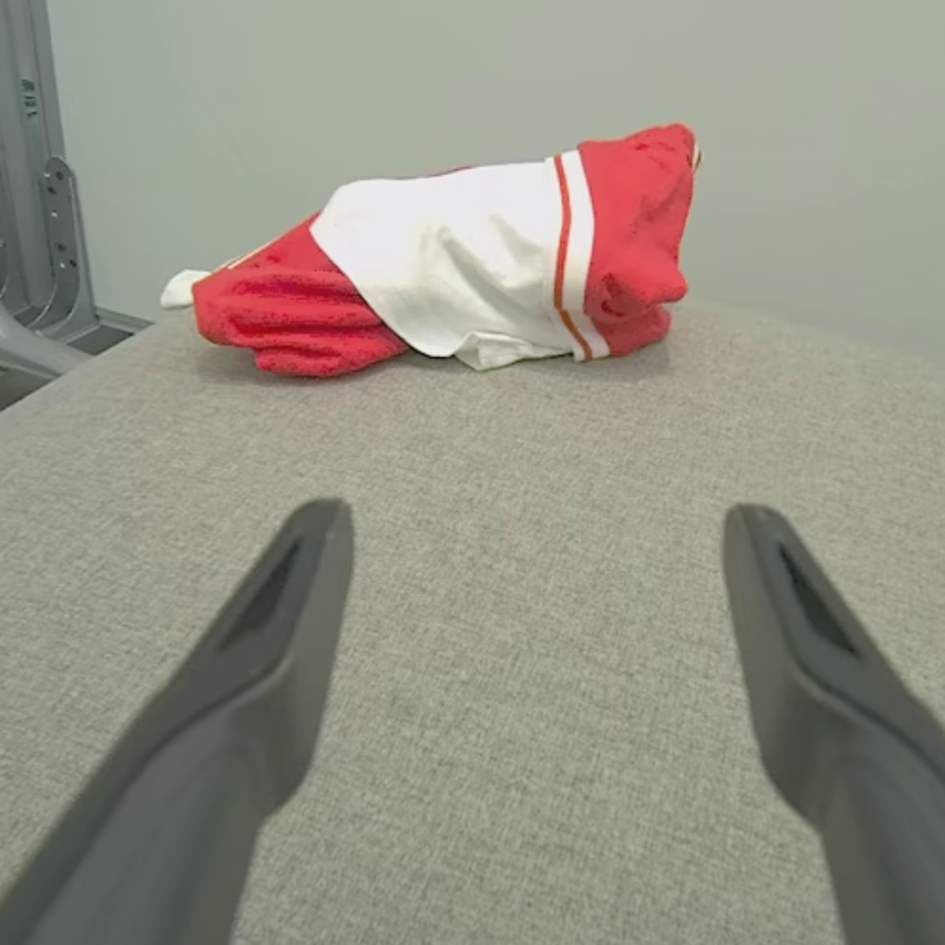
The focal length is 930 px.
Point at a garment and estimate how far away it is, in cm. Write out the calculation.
Pixel: (494, 268)
Endpoints: (197, 320), (681, 233)
Apparent span = sqrt((681 - 197)^2 + (320 - 233)^2) = 492 px
Actual span ≈ 21.2 cm
Depth = focal length * actual span / apparent span = 930 * 21.2 / 492 = 40.1 cm
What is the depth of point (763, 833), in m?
0.22
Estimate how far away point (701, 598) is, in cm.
28.2
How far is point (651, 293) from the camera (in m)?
0.37
